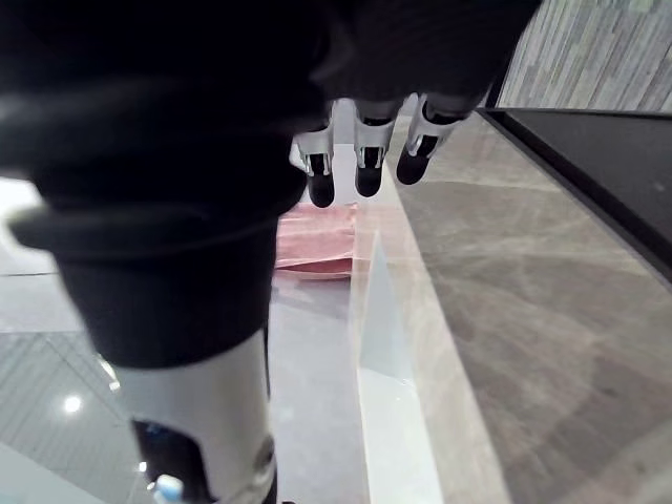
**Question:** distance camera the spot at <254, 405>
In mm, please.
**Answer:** 93 millimetres.

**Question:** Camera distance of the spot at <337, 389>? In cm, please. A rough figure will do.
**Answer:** 70 centimetres.

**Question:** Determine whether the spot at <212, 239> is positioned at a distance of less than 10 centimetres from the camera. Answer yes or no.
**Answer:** Yes.

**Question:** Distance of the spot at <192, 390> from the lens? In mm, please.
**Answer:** 75 millimetres.

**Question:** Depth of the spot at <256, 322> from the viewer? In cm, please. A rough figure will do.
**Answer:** 8 centimetres.

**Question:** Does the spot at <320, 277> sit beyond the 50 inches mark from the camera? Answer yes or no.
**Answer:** No.

